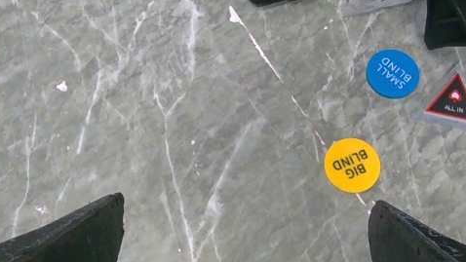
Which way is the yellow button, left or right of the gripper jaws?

right

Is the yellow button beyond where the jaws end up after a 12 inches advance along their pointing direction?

No.

